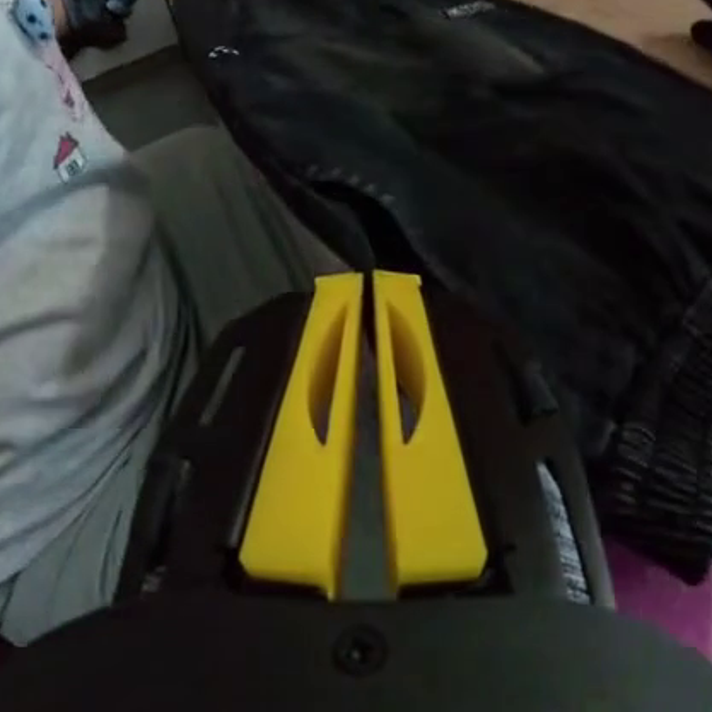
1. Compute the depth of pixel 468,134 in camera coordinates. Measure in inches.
roughly 14.4 inches
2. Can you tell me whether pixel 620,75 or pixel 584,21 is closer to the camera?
pixel 620,75
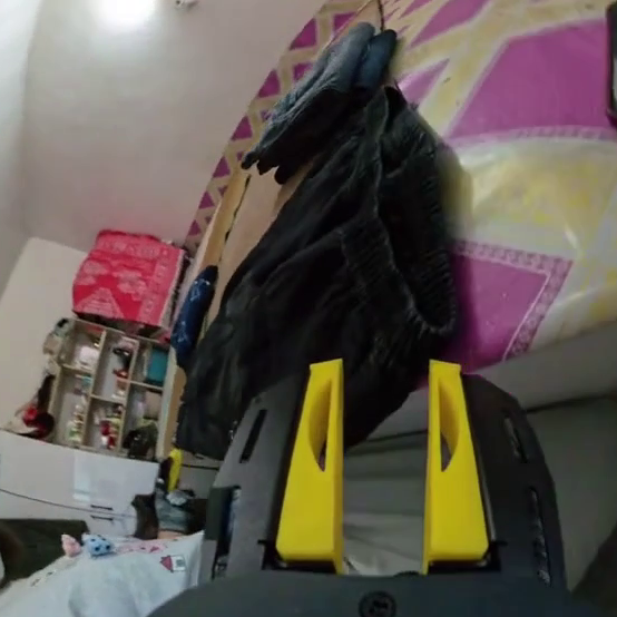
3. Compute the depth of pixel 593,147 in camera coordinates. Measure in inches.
roughly 5.5 inches
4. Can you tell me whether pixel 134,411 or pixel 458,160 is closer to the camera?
pixel 458,160
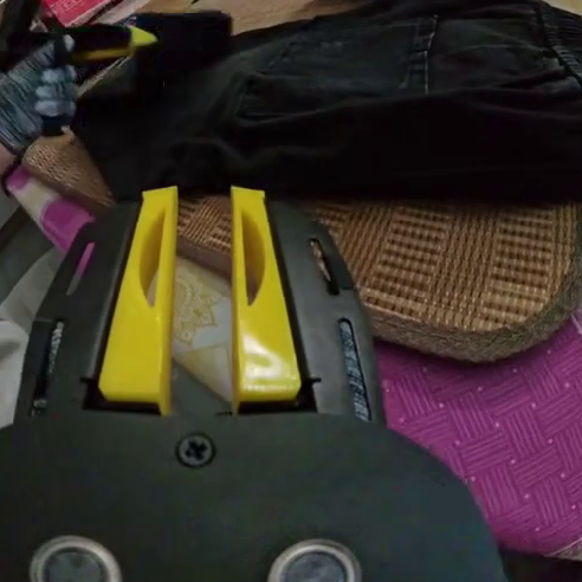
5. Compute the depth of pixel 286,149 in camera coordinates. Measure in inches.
roughly 9.4 inches
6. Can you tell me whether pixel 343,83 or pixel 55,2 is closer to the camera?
pixel 343,83
